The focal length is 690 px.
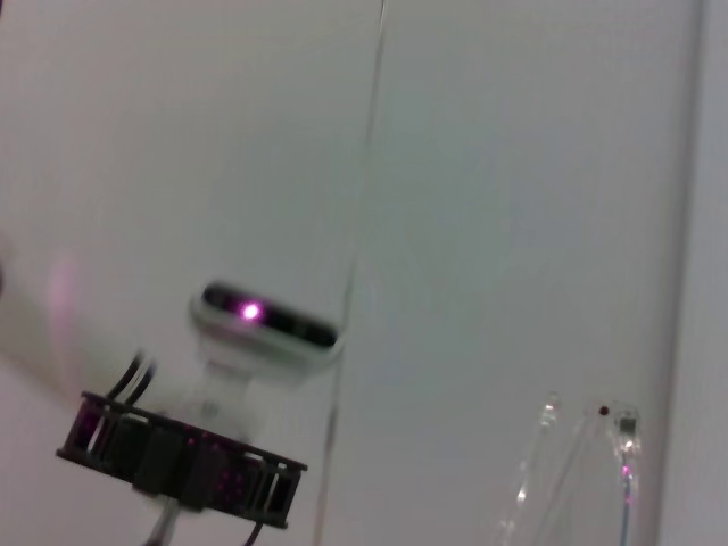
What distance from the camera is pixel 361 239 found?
2.575ft

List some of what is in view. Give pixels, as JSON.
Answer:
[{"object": "glasses", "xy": [581, 465]}]

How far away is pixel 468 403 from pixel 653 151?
1.168 feet

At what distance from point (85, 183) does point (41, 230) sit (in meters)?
0.071

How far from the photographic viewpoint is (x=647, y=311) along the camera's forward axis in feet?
2.546

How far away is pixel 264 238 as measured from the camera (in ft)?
2.577

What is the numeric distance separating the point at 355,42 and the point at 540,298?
1.200ft

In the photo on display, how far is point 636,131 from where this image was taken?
0.795 metres

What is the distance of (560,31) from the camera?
0.801 metres

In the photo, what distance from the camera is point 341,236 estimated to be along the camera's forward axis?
0.785 metres

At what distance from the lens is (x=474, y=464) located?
0.763 m

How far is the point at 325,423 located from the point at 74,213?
14.56 inches

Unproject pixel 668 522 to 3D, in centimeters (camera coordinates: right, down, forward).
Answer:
(30.9, 25.9, 72.5)

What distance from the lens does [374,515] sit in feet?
2.481

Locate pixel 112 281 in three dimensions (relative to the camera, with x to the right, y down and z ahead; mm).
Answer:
(-291, 8, 777)
